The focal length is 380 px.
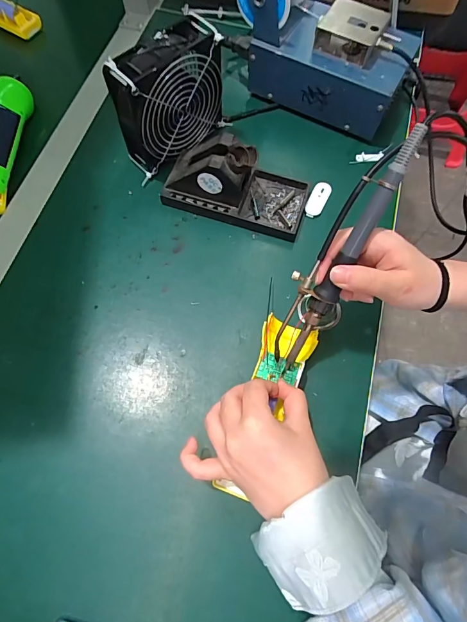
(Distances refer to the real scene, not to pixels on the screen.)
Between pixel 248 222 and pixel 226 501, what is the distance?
27.9 centimetres

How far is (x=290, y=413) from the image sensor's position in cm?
30.0

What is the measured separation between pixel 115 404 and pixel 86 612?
160 mm

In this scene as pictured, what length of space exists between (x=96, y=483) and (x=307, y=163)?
425 mm

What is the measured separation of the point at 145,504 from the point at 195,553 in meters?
0.058

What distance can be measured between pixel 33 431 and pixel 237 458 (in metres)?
0.204

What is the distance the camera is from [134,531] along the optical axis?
321mm

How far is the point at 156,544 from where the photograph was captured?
0.318m

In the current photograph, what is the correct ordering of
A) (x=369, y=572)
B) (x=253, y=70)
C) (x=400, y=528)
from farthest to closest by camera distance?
(x=253, y=70), (x=400, y=528), (x=369, y=572)

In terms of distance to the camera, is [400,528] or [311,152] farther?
[311,152]

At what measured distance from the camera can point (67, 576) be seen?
12.09 inches

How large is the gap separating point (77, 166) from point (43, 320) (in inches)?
8.12

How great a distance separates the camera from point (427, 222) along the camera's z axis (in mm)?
1298

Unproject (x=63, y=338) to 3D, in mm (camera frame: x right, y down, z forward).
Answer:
(-170, 27, 379)

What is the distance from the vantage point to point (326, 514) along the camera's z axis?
0.245 m

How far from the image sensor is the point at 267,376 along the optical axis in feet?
1.123

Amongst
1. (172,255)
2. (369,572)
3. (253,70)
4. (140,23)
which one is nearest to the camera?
(369,572)

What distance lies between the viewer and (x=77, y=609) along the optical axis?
298 millimetres

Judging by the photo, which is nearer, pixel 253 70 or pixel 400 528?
pixel 400 528

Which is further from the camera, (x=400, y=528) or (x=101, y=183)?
(x=101, y=183)

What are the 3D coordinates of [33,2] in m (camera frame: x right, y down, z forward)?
(-0.690, -1.065, 1.304)

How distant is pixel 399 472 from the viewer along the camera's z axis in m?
0.426

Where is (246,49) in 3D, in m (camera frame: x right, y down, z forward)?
(0.016, -0.325, 0.469)
